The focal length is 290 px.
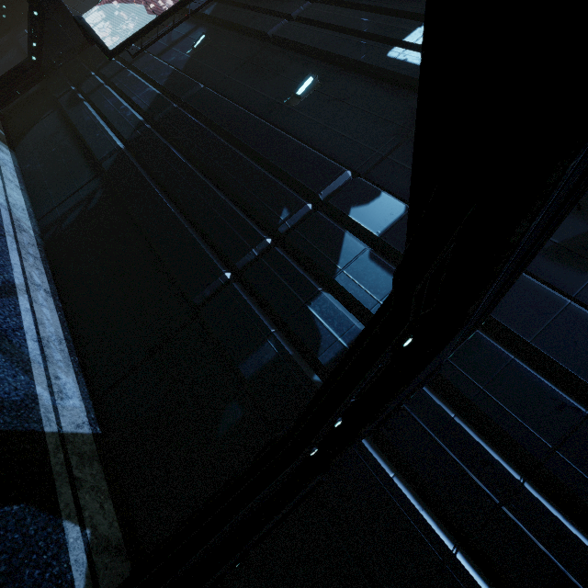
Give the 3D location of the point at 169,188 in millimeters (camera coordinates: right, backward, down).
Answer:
(-2744, -6480, -2319)

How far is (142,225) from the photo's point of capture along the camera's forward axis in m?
6.17

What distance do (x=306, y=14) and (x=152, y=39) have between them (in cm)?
705

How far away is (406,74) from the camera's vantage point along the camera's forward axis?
5922mm

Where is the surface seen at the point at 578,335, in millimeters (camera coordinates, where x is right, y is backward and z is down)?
(3090, -3195, 454)

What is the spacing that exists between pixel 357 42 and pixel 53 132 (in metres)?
10.3

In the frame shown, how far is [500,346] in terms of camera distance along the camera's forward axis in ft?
11.1

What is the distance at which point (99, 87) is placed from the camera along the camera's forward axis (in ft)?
33.6

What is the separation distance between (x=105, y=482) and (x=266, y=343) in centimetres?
287

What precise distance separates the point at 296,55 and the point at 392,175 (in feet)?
17.6

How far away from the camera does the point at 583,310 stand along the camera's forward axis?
10.8ft

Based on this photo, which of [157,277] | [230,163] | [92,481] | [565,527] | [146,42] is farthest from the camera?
[146,42]

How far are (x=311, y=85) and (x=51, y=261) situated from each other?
7344 millimetres

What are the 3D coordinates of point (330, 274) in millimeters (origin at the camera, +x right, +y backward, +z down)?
(543, -4398, -296)

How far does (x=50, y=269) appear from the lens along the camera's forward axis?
22.3 ft

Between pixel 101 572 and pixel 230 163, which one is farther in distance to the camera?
pixel 230 163

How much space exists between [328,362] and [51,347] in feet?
15.5

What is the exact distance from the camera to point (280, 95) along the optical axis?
7.26 metres

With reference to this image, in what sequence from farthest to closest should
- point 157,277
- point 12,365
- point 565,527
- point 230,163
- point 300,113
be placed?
point 300,113 → point 230,163 → point 157,277 → point 12,365 → point 565,527

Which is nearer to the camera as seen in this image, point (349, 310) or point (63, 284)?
point (349, 310)

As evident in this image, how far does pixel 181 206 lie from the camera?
6.17 metres

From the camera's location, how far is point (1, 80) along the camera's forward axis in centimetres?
1180

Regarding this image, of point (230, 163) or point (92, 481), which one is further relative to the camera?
point (230, 163)
